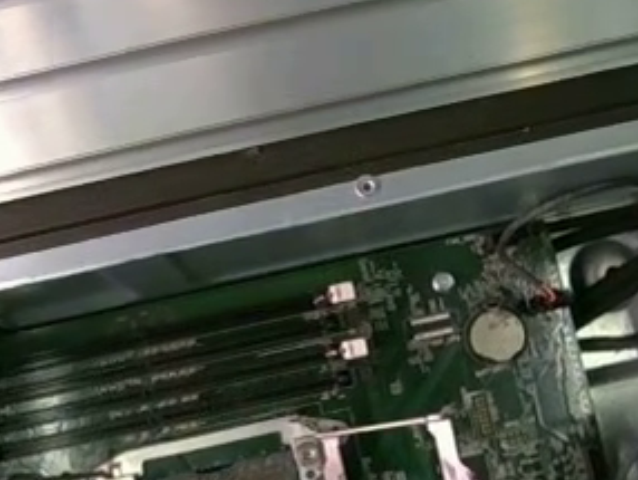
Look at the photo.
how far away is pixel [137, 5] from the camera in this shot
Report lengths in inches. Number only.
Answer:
14.8
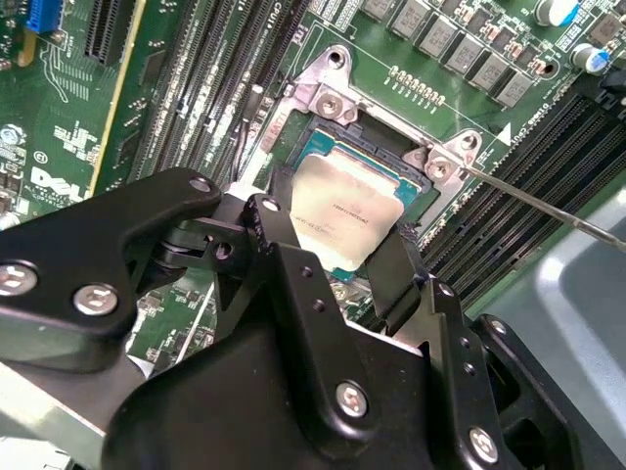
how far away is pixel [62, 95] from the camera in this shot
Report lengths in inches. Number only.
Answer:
5.4
